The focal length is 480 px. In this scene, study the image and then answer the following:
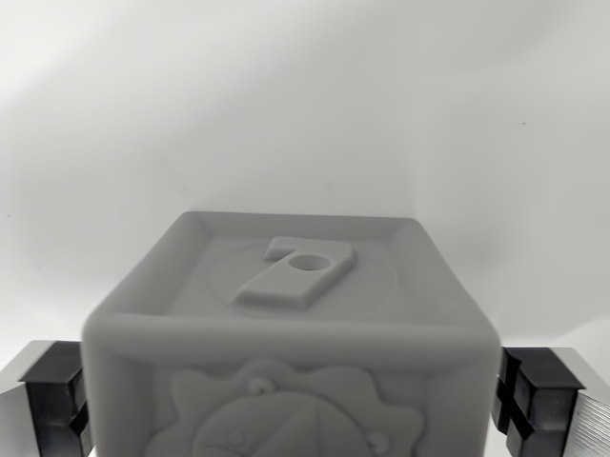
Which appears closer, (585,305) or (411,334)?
(411,334)

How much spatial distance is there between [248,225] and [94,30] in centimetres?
5.1

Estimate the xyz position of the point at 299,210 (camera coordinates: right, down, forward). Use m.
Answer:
(-0.003, -0.004, 0.111)

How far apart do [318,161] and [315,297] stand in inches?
1.56

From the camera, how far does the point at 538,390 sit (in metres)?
0.088

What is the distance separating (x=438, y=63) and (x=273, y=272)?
5.7 cm

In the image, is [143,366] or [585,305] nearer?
[143,366]

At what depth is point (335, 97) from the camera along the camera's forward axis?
0.103m

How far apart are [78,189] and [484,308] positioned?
0.099 meters

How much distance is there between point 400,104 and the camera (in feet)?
0.340

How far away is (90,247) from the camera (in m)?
0.114

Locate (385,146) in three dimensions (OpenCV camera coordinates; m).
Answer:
(0.016, -0.019, 0.106)

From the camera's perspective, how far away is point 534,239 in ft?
0.369

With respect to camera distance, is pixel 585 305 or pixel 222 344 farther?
pixel 585 305

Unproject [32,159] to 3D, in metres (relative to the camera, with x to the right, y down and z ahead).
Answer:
(-0.062, -0.016, 0.108)

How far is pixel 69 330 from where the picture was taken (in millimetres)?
121

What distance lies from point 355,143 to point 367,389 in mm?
57

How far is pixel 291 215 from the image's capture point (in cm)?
11.1

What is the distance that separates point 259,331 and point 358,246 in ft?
0.139

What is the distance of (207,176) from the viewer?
109 millimetres

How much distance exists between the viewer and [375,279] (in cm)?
8.7
